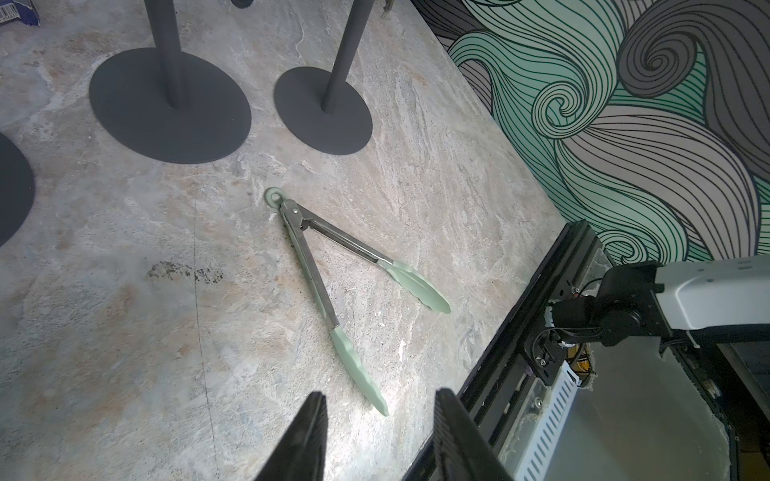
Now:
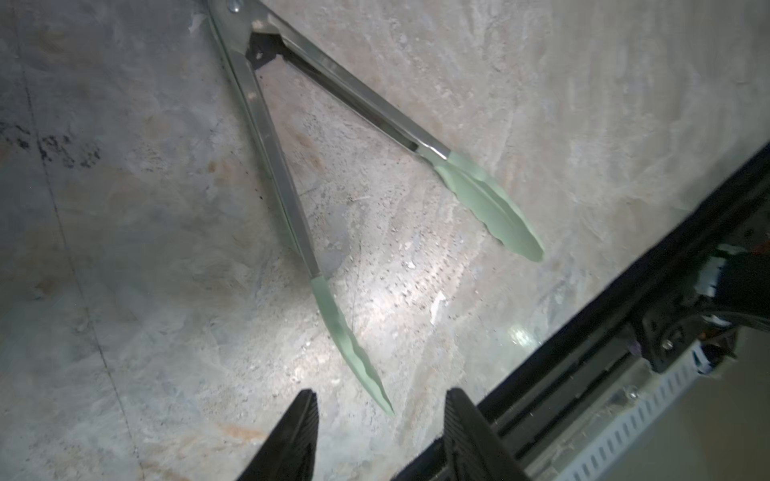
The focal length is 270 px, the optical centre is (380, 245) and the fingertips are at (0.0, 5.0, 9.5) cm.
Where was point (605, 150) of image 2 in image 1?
[470, 256]
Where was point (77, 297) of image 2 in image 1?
[198, 356]
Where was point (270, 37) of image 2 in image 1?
[306, 221]
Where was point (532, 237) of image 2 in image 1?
[445, 301]
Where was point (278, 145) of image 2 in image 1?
[310, 264]
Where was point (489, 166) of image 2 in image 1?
[413, 268]
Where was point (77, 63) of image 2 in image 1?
[219, 236]
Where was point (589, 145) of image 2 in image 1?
[461, 254]
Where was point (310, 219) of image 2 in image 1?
[329, 298]
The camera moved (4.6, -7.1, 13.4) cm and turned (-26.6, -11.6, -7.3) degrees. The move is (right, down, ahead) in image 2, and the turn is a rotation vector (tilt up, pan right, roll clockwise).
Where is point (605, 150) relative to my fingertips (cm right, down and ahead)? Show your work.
Match in image 1: (470, 256)
Lens distortion: small
Without the rotation = (470, 256) rotated by (26.6, 11.6, 7.3) degrees = (555, 136)
Disparity in x = 555 - 605 = -50 px
Pixels from centre = 555 - 380 = 175 px
Depth = (focal length * move right - pixels from centre * move ahead) / disparity = (270 * 4.6 - 175 * 13.4) / (-50) = (1242 - 2345) / (-50) = -1103 / (-50) = 22.1 cm
Right of the camera: about 18.5 cm
Down from the camera: about -7.3 cm
Offset = (right, down, depth) - fingertips = (18.5, -7.3, 22.1) - (0.0, 5.0, 9.5) = (18.5, -12.3, 12.6) cm
Would closing now pinch that exact spot? no
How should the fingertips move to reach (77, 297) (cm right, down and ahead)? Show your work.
Match in image 1: (198, 356)
Lens distortion: small
Without the rotation = (198, 356) rotated by (26.6, 11.6, 7.3) degrees = (273, 204)
Disparity in x = 273 - 77 = 196 px
Pixels from centre = 273 - 380 = -107 px
Depth = (focal length * move right - pixels from centre * move ahead) / disparity = (270 * 4.6 - (-107) * 13.4) / 196 = (1242 - (-1433.8)) / 196 = 2675.8 / 196 = 13.7 cm
Right of the camera: about -15.4 cm
Down from the camera: about 2.4 cm
Offset = (right, down, depth) - fingertips = (-15.4, 2.4, 13.7) - (0.0, 5.0, 9.5) = (-15.4, -2.6, 4.2) cm
Would closing now pinch that exact spot? no
